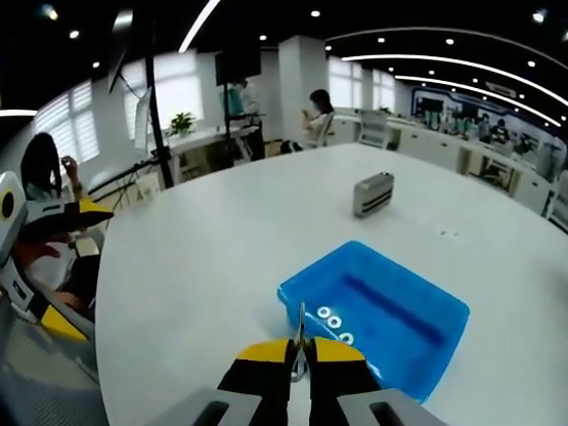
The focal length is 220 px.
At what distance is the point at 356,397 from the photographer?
4.5 centimetres

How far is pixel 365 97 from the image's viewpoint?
17.999 feet

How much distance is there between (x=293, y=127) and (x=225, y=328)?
4381 mm

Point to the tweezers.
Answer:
(302, 325)

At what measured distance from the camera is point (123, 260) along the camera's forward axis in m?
0.329

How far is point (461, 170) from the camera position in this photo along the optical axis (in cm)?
202.2

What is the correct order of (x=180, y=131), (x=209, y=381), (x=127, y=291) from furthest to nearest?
(x=180, y=131), (x=127, y=291), (x=209, y=381)

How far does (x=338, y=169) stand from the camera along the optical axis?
0.674 meters

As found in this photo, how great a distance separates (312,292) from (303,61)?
434.4 cm

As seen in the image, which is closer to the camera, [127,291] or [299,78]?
[127,291]

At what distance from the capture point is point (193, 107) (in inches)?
146.87

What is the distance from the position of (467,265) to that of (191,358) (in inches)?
16.32

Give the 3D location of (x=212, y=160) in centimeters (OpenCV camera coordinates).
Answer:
(-91.2, -68.0, 260.7)

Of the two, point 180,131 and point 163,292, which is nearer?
point 163,292

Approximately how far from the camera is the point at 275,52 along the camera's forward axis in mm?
4029

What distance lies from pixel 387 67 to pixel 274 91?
3.799m

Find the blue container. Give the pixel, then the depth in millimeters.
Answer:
(425, 365), 142 millimeters

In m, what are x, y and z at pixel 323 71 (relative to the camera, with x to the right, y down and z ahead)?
(0.746, -2.927, 3.700)

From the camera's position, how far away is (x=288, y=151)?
2.210m
